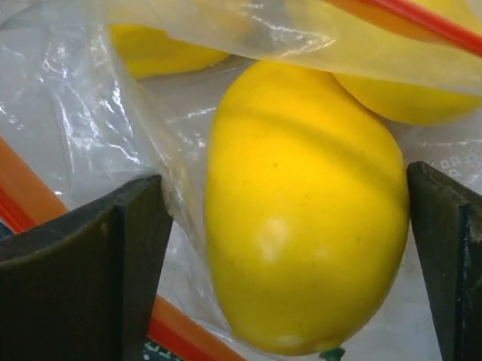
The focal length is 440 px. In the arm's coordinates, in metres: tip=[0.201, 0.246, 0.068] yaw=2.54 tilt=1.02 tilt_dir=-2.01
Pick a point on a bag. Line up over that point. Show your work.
Bag: pixel (7, 70)
Spot straight below the gripper: (291, 172)
Gap right in the picture ≈ -0.184 m
Gap up in the picture ≈ 0.059 m
Picture right, in the arm's axes = (cos(yaw), sin(yaw)) = (cos(2.54), sin(2.54)) = (-0.824, 0.566)
Picture up, in the arm's axes = (-sin(yaw), cos(yaw)) = (-0.566, -0.824)
Move = gap right × picture right + gap up × picture up = -0.184 × (-0.824, 0.566) + 0.059 × (-0.566, -0.824) = (0.118, -0.153) m
Target = tip + move = (0.201, 0.246) + (0.118, -0.153) = (0.319, 0.093) m
Length of the move = √(0.118² + (-0.153)²) = 0.193 m
Lined up before the move (within 0.02 m)? 0.193 ≥ 0.02, so no
